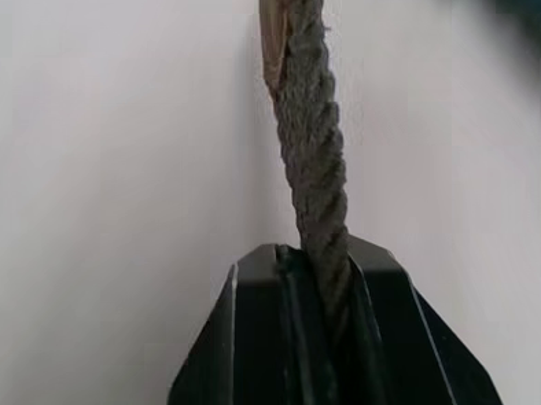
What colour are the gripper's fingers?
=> Black.
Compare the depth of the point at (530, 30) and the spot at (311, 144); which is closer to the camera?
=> Closer: the spot at (311, 144)
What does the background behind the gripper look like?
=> The background is a plain, pale surface with a dark blurred area in the upper right corner.
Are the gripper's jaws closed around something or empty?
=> The jaws appear to be closed around something.
